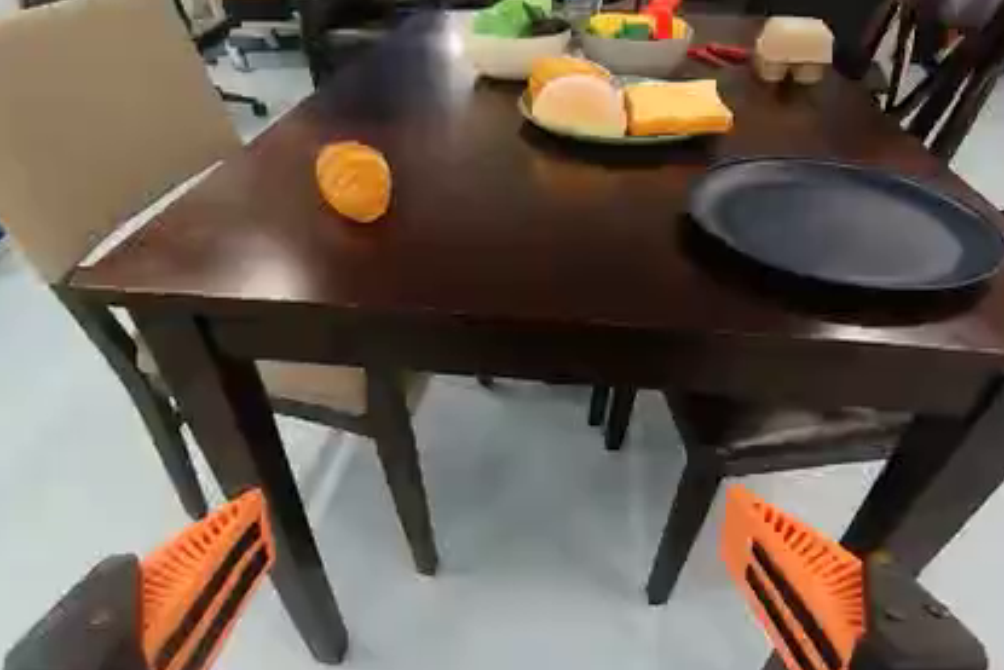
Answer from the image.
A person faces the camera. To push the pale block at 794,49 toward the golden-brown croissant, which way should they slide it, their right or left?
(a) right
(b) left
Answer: (a)
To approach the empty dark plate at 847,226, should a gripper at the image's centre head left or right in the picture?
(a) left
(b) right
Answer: (b)
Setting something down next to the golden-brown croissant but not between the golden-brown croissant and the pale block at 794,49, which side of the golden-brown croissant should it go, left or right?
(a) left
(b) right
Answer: (a)
